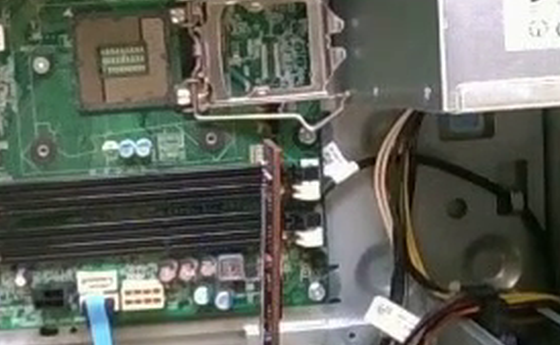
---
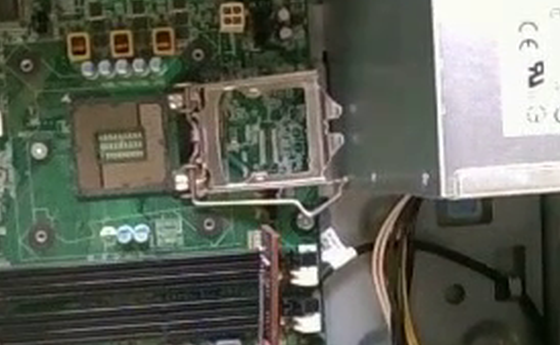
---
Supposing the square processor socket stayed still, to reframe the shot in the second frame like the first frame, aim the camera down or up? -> Down.
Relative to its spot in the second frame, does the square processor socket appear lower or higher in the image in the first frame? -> Higher.
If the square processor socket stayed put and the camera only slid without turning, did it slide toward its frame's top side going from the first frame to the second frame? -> Yes.
